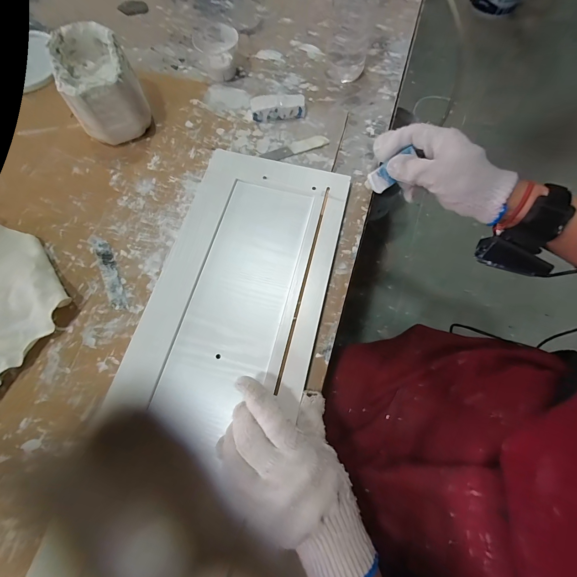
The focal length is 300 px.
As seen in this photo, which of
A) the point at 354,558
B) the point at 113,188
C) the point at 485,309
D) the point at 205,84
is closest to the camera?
the point at 354,558

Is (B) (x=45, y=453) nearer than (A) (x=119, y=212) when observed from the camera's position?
Yes

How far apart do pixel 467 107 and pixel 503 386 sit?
175.4 cm

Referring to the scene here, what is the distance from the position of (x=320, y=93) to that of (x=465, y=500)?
0.515 metres

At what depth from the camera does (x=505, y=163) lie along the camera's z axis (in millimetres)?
1702

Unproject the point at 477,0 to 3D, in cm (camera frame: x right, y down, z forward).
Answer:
(106.6, -162.2, 168.0)

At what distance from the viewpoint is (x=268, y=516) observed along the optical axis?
0.217 m

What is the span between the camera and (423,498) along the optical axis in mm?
261

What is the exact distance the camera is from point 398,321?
1103 mm

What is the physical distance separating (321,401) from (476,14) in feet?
8.012

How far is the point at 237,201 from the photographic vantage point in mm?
367

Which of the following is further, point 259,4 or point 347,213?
point 259,4

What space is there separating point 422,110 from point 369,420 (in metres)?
1.701

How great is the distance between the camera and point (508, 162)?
1692mm

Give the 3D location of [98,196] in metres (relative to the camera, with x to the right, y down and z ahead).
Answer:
(-0.238, -0.115, 0.374)

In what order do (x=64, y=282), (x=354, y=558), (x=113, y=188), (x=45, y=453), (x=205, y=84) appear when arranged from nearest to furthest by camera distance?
(x=354, y=558)
(x=45, y=453)
(x=64, y=282)
(x=113, y=188)
(x=205, y=84)

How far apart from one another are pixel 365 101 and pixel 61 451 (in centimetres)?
55.7

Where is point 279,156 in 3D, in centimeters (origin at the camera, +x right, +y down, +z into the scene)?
(-1.2, -17.4, 39.3)

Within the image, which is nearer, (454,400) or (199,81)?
(454,400)

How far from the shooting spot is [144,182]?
1.251 ft

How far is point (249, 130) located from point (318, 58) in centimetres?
18.9

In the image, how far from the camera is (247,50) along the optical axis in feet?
1.559

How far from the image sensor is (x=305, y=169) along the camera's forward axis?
1.226 feet
